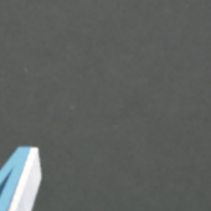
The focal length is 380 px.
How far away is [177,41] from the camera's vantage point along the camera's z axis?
400 millimetres

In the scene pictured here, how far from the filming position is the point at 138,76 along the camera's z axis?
422mm

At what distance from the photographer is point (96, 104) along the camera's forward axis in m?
0.438

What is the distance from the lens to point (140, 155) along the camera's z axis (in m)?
0.524
